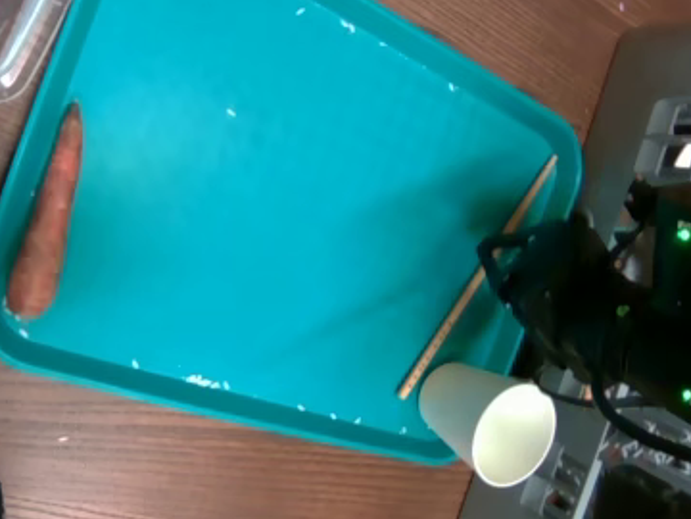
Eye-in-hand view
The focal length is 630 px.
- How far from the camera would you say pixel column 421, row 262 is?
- Around 19.5 inches.
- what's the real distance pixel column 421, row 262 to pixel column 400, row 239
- That's roughly 1.1 inches.
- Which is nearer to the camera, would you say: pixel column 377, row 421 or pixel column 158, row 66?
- Pixel column 158, row 66 is the nearer one.
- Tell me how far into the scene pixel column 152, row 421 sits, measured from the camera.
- Close to 16.5 inches.
